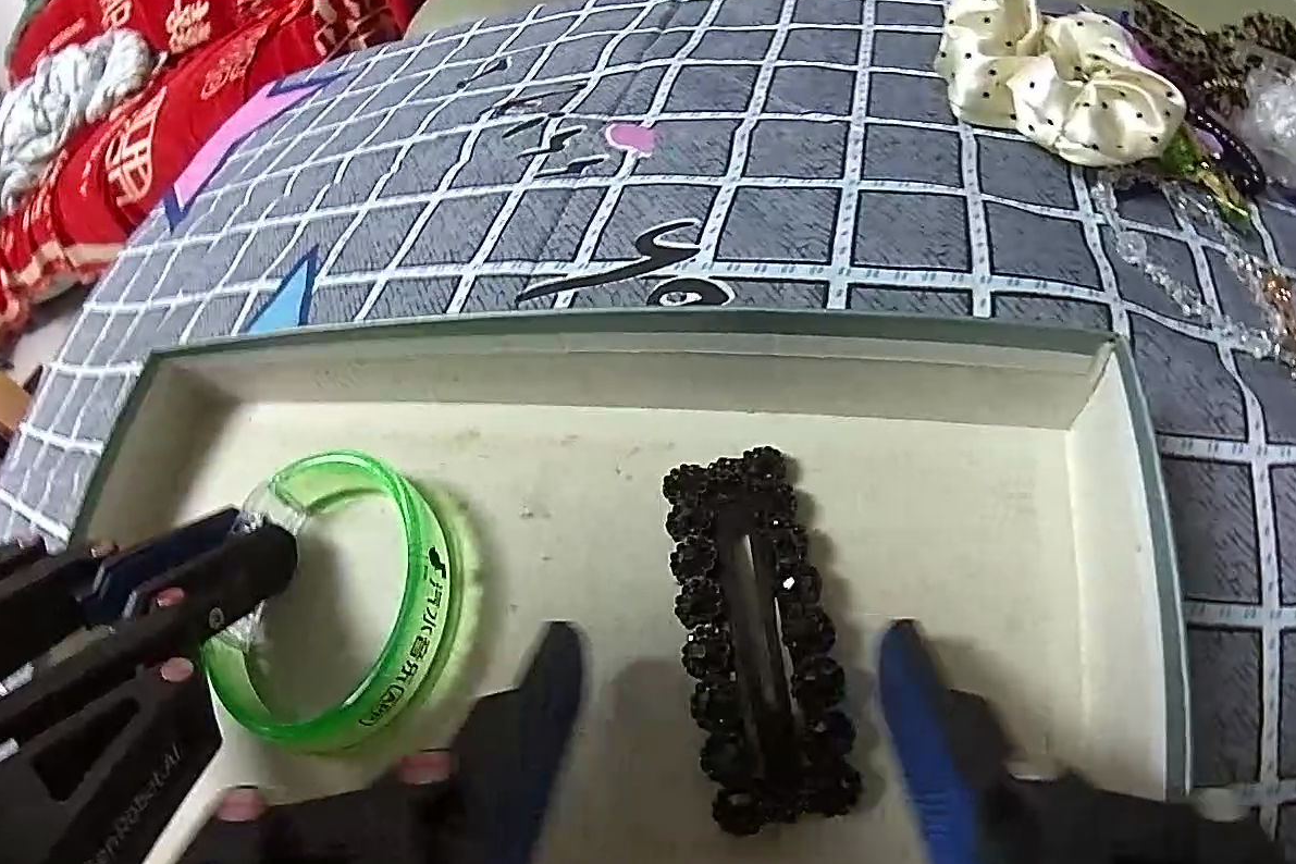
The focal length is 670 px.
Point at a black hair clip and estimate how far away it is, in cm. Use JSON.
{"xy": [766, 696], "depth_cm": 12.0}
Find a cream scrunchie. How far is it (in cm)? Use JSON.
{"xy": [1062, 83], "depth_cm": 17.2}
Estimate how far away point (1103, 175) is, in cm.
18.2
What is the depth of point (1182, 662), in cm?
9.0
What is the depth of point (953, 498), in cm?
14.1
